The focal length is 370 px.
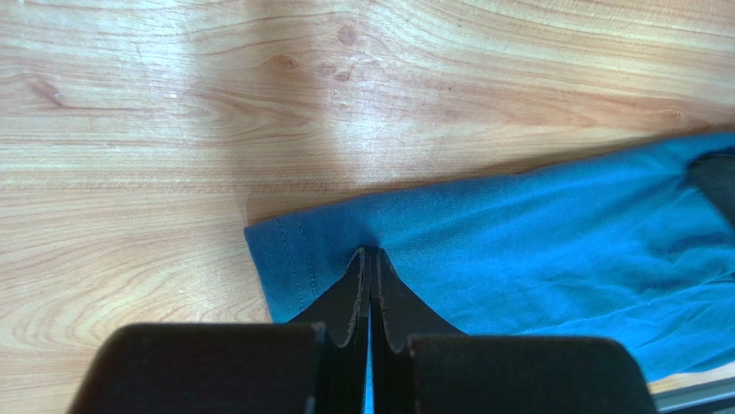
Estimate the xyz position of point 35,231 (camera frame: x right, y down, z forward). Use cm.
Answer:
(-10.4, 0.7, 11.3)

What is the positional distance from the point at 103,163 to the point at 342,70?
74mm

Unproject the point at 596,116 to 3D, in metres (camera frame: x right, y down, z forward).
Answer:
(0.086, -0.037, 0.143)

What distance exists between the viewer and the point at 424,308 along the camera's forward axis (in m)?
0.09

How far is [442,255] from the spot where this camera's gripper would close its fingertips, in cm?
3.2

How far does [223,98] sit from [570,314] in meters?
0.20

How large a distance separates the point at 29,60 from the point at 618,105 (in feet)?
0.61

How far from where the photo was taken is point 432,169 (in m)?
0.14

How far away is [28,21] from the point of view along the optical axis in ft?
0.28

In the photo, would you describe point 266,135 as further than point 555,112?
No

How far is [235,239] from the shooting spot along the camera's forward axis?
0.13 metres

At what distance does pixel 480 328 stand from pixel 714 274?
138 millimetres

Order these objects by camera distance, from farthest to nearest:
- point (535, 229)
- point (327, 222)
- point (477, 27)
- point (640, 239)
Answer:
point (640, 239)
point (535, 229)
point (327, 222)
point (477, 27)

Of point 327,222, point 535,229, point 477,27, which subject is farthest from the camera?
point 535,229

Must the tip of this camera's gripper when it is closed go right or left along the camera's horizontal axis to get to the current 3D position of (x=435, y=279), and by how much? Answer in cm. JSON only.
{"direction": "right", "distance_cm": 2.9}

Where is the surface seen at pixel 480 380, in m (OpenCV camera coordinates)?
(0.009, 0.014, 0.030)

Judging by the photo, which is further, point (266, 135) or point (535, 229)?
point (535, 229)

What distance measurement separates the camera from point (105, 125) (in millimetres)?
101

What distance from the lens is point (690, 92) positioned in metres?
0.15

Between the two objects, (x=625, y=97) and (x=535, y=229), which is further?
(x=535, y=229)

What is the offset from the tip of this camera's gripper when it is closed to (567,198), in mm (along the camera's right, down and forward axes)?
(85, -23, 11)

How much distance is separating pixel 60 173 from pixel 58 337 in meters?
0.07

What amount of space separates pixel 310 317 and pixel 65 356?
131 mm

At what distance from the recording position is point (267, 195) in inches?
4.98

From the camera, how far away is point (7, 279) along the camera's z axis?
12.0 centimetres

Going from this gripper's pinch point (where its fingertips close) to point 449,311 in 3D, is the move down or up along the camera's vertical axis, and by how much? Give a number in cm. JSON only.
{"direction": "down", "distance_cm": 3.2}

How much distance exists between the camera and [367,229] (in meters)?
0.14
